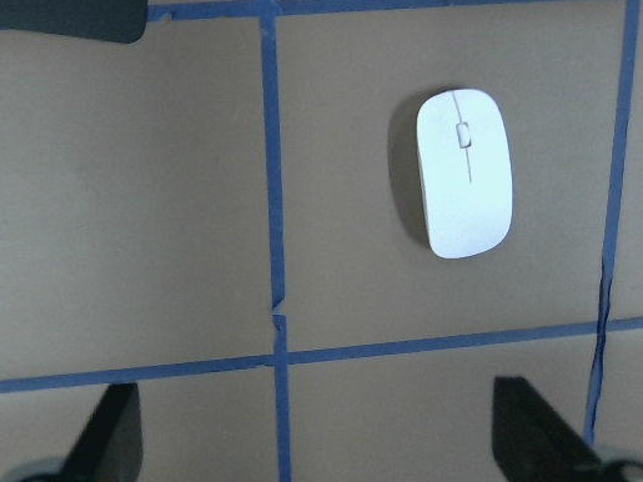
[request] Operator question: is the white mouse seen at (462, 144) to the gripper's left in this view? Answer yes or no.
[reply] no
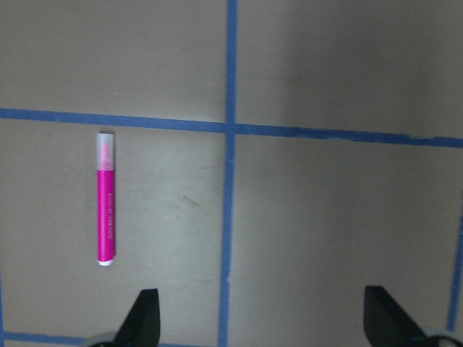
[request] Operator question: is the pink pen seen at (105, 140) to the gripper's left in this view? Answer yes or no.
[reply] yes
